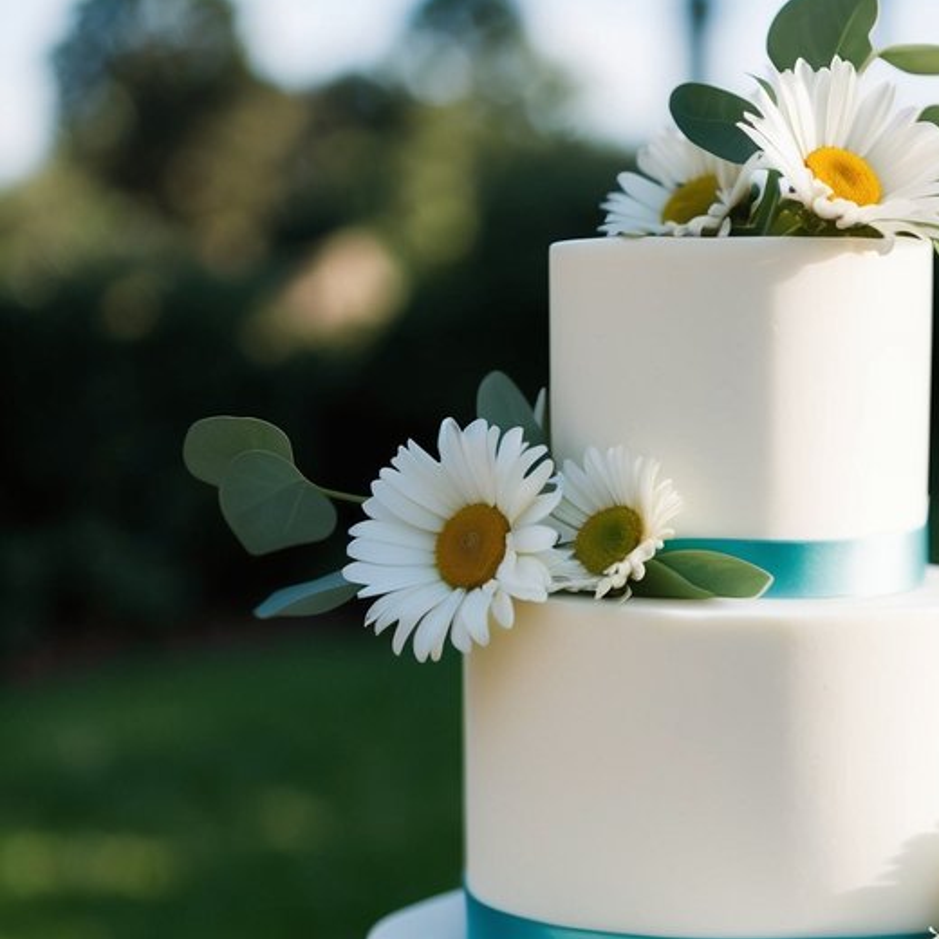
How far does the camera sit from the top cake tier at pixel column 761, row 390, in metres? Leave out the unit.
0.883

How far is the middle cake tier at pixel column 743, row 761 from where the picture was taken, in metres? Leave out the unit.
0.874

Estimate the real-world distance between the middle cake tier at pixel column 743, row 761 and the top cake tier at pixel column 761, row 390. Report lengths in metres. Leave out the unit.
0.101

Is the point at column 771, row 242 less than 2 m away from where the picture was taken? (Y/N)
Y

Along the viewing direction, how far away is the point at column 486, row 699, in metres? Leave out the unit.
0.917

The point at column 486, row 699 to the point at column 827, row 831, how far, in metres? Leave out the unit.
0.108

